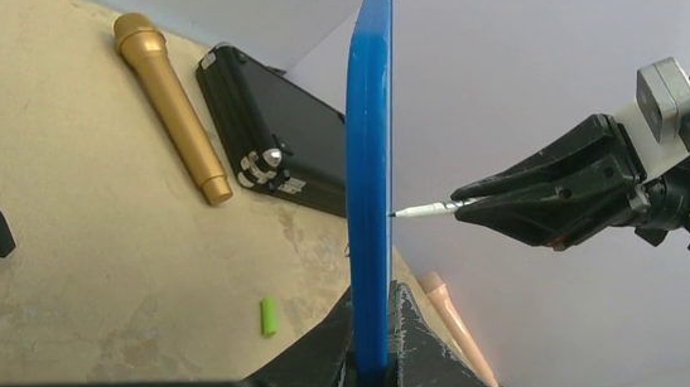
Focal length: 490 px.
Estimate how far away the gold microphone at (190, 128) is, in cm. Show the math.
Real size ≈ 23.3 cm
Edge pixels: (124, 14), (230, 197)
Size in pixels = sqrt((230 - 124)^2 + (197 - 14)^2) = 211 px
Distance = focal length * real size / size in pixels = 490 * 23.3 / 211 = 54.1 cm
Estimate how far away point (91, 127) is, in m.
0.434
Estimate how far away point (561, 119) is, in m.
0.828
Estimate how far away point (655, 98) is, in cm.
30.7
